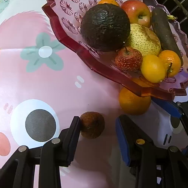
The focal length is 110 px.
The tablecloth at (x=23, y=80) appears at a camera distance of 13.3 cm.
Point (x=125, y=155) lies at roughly 7.3 cm from the camera.
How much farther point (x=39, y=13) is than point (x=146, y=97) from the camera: 2.6 cm.
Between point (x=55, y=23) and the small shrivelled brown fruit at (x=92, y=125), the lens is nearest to point (x=55, y=23).
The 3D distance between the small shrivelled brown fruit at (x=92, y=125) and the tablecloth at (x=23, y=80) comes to 10.8 cm.
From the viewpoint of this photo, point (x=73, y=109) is 14.3 cm away.
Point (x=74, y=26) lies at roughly 13.2 cm from the camera.
